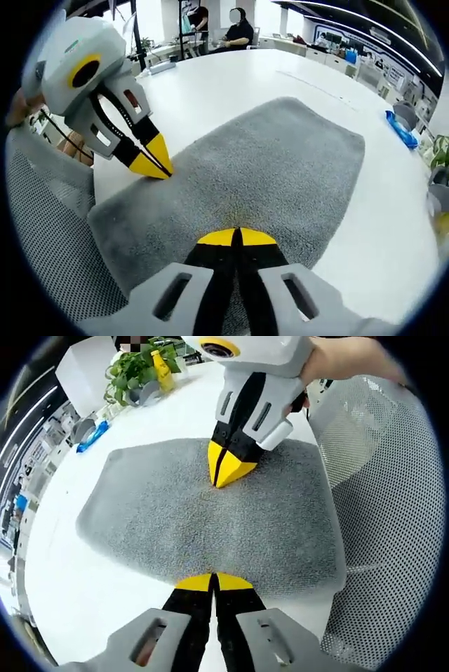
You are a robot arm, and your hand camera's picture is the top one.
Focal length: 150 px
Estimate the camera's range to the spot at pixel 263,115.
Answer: approx. 0.230 m
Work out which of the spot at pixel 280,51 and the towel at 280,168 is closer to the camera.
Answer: the towel at 280,168
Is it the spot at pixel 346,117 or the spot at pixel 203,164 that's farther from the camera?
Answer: the spot at pixel 346,117
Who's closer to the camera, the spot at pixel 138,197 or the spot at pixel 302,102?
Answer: the spot at pixel 138,197
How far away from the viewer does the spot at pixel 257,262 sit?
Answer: approx. 0.063 m
